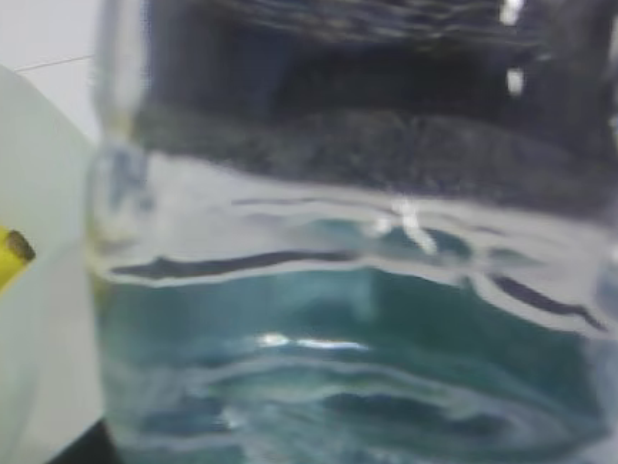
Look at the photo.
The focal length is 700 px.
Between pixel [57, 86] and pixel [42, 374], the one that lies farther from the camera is pixel [57, 86].
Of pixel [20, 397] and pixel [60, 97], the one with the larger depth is pixel [60, 97].
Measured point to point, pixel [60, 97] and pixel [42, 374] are 15.9 cm apart.
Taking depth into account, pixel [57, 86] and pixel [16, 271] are 17.0 cm apart.
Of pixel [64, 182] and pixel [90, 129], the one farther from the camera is pixel [90, 129].
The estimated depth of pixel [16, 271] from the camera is 16.3 cm.
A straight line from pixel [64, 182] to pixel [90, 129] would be 11.0 cm long.
